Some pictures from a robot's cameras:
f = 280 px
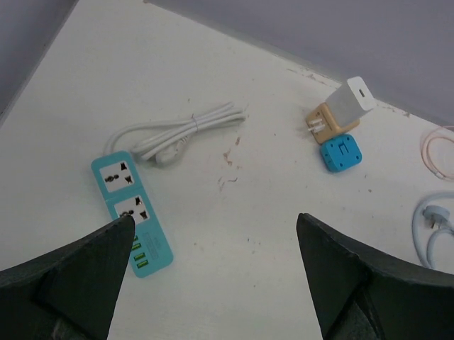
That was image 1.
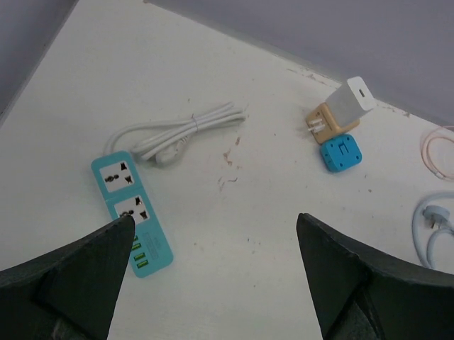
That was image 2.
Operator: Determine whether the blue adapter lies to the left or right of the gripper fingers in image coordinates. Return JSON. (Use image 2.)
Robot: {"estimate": "right"}
